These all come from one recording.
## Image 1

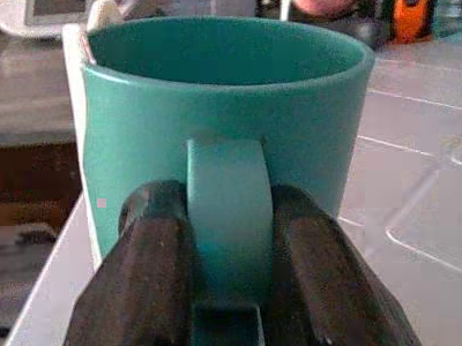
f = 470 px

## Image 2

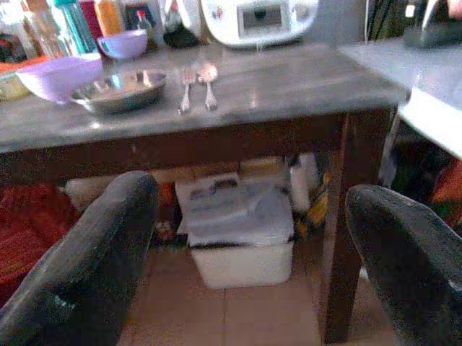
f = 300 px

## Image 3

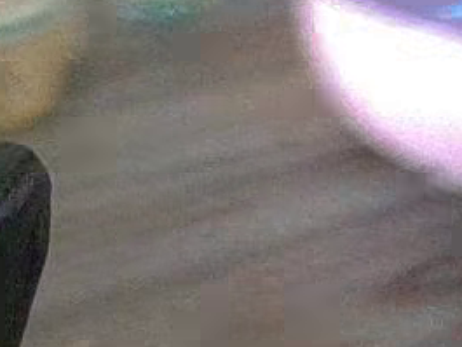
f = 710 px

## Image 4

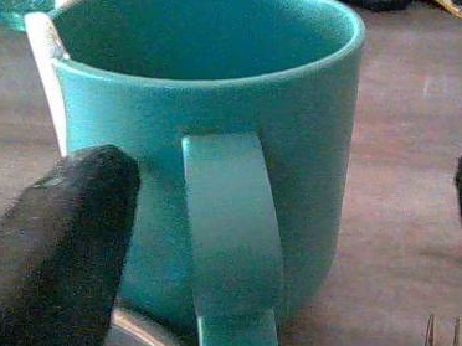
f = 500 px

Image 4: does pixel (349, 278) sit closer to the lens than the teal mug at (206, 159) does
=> nope
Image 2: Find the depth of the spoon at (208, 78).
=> approx. 517 mm
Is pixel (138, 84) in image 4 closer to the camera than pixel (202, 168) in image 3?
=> yep
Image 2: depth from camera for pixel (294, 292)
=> approx. 943 mm
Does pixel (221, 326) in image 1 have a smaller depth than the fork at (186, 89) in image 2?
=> yep
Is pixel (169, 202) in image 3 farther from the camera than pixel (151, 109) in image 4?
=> yep
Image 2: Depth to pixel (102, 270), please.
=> approx. 62 mm
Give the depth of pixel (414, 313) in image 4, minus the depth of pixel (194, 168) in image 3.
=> -69 mm
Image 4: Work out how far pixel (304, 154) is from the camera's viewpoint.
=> approx. 115 mm
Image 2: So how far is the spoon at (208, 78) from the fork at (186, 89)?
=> approx. 52 mm
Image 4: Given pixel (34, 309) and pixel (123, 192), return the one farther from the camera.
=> pixel (123, 192)
